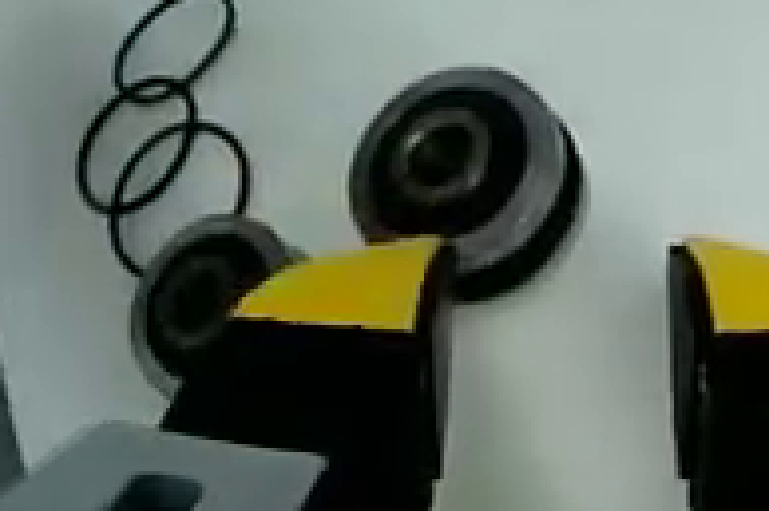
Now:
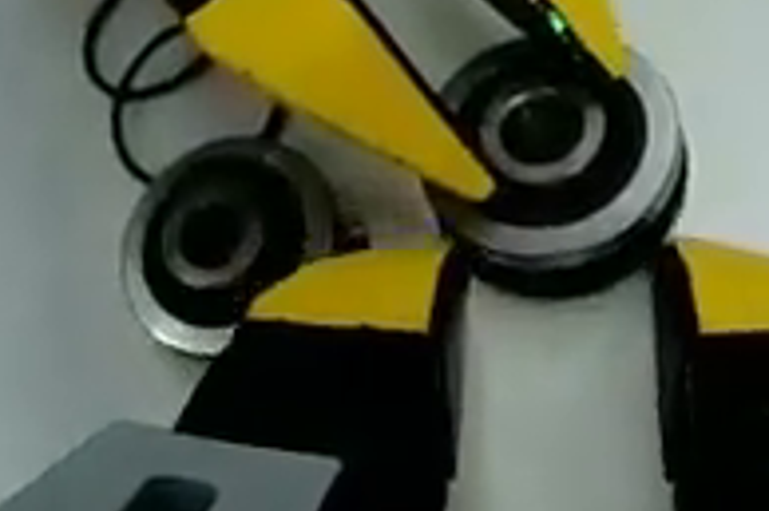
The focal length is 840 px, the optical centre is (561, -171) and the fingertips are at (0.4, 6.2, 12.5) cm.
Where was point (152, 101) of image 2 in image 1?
[140, 210]
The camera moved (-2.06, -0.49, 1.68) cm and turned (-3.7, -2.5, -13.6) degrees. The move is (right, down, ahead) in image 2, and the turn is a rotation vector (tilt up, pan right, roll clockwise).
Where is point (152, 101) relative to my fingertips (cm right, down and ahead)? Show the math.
Match in image 1: (140, 210)
Lens distortion: too large to triangulate
Depth by eye ≈ 16.3 cm
Right of the camera ≈ -9.0 cm
Down from the camera ≈ 6.0 cm
Offset = (right, down, depth) − fingertips = (-9.0, 6.0, 16.3) − (0.4, 6.2, 12.5) = (-9.4, -0.2, 3.8) cm
Between the fingers? no
